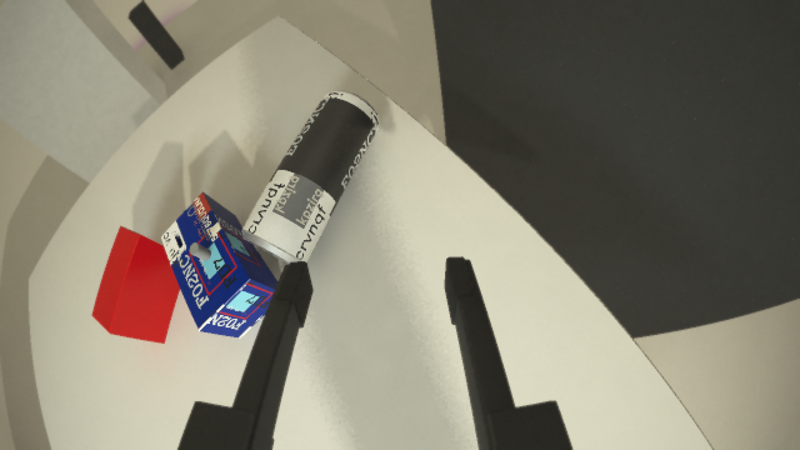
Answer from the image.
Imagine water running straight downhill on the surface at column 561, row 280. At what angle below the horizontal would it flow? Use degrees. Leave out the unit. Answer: 0
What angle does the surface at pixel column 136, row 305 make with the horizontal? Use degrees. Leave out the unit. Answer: 90
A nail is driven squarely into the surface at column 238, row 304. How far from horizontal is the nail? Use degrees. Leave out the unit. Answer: 0
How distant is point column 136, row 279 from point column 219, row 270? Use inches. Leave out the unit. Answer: 4
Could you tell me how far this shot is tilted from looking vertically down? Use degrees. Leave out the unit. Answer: 24
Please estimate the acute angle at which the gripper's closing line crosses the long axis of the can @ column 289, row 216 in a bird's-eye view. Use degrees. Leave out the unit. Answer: 64
